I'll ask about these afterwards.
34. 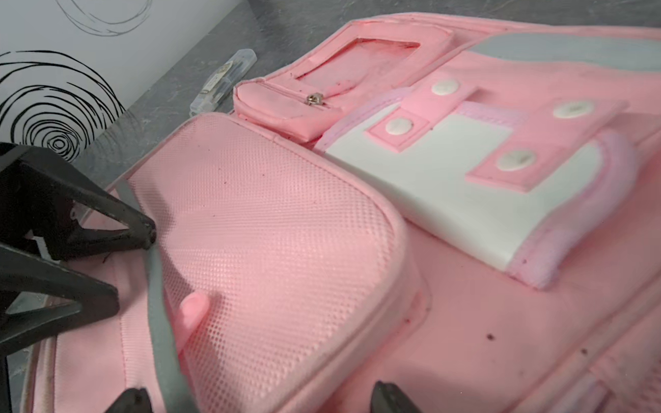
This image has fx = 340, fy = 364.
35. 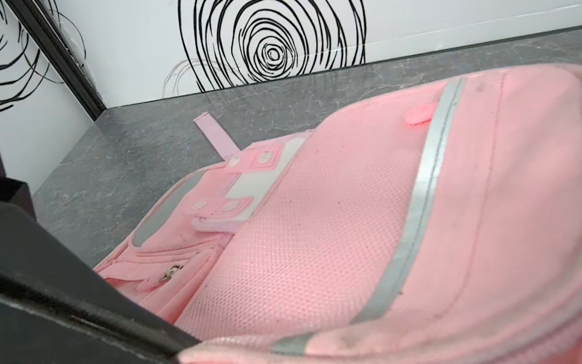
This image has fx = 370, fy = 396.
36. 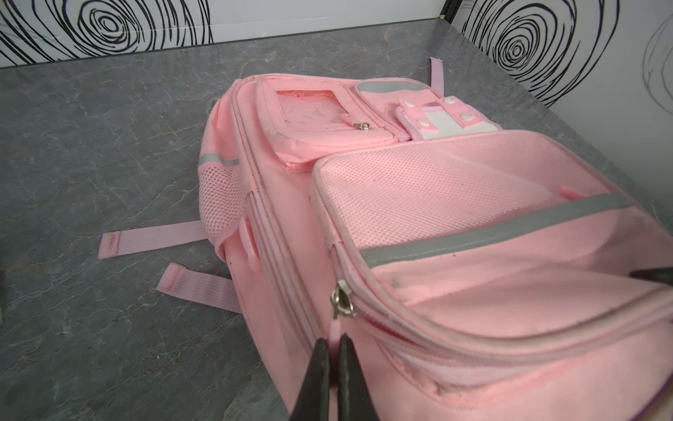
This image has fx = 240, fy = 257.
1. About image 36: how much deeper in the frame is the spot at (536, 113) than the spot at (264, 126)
approximately 11.7 inches
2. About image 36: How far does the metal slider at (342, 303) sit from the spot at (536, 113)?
approximately 24.1 inches
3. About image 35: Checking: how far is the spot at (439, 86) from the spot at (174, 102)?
approximately 21.3 inches
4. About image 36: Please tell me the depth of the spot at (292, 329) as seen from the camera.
approximately 4.9 inches
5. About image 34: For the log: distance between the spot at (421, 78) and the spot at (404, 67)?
approximately 1.6 inches
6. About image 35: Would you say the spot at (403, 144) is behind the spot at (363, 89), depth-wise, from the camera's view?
no
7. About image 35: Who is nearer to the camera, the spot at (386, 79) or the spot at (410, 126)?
the spot at (410, 126)
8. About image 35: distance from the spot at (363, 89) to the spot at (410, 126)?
approximately 12.2 inches
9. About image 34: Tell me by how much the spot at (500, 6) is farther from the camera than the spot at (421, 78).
approximately 7.1 inches
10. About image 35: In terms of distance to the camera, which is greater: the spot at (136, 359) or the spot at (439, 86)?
the spot at (439, 86)
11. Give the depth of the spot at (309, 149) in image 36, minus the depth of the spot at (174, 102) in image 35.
-20.0 inches
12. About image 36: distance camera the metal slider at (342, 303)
approximately 3.7 inches
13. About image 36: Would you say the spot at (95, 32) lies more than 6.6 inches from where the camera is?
yes
